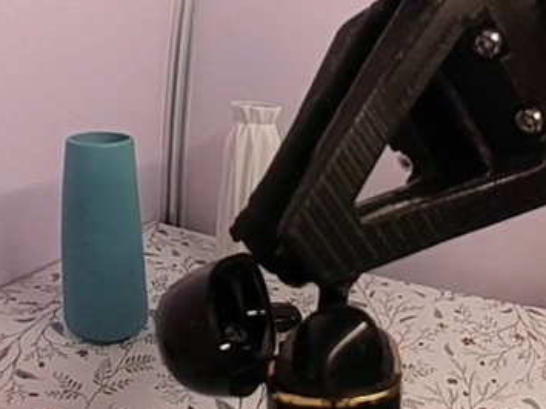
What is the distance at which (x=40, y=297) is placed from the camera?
614 millimetres

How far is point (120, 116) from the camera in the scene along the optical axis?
2.604 feet

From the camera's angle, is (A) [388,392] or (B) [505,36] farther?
(B) [505,36]

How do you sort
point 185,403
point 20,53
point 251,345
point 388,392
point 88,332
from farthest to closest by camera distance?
point 20,53 > point 88,332 > point 185,403 > point 251,345 > point 388,392

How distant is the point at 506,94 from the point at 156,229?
823 mm

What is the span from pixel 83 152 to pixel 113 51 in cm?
32.1

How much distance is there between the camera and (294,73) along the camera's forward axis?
0.820m

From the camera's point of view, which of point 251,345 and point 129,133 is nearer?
point 251,345

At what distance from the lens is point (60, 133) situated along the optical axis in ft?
2.240

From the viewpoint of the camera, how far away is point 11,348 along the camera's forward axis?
0.502 metres

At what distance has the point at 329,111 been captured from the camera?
4.79 inches

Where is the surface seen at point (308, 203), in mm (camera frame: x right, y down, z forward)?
(7, 0, 99)

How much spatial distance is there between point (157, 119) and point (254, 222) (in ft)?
2.670

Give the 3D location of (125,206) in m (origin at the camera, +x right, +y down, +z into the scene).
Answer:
(-0.149, 0.003, 0.517)

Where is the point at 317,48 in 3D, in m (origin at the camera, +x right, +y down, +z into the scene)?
(0.068, -0.245, 0.796)

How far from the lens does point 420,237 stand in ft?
0.349

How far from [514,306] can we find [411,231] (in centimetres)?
68.9

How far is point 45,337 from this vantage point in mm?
534

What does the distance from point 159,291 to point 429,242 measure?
0.607m

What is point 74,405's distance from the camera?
1.429ft

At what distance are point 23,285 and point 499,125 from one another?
2.170 feet

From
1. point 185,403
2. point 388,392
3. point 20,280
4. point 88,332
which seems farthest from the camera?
point 20,280

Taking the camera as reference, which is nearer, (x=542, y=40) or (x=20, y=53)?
(x=542, y=40)
